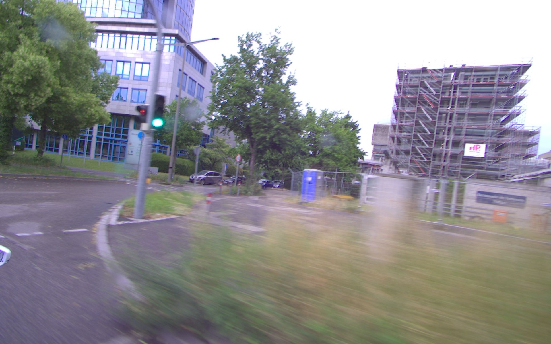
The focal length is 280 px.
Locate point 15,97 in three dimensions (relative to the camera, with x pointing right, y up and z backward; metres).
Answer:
(-10.79, 3.26, -11.70)

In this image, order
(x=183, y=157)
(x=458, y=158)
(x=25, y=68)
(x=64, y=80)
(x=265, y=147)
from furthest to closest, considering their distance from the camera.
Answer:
(x=458, y=158) → (x=183, y=157) → (x=265, y=147) → (x=64, y=80) → (x=25, y=68)

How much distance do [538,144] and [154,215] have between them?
6710cm

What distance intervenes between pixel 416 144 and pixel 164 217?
50.9m

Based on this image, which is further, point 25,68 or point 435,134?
point 435,134

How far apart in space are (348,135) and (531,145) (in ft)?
146

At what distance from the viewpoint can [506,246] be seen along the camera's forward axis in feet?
8.22

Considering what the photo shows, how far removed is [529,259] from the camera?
81.9 inches

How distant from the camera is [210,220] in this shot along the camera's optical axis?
26.5ft

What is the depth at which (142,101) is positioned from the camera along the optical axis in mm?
43832

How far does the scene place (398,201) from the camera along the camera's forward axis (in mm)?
2408

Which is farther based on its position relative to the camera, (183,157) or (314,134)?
(183,157)

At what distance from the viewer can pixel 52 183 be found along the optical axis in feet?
44.9

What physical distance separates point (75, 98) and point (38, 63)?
3635 mm

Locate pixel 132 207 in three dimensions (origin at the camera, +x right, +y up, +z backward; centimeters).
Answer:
(-414, -78, -812)

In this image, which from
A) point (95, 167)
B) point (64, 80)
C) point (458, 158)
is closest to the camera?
point (64, 80)

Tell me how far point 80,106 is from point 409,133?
161 feet

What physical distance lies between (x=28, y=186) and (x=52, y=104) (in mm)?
5652

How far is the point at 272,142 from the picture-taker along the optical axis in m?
23.0

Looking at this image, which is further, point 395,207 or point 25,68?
point 25,68

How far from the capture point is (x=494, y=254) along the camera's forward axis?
2609mm

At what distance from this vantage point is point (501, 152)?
47995 millimetres

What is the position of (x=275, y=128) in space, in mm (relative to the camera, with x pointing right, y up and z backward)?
(-56, 3393, -19401)
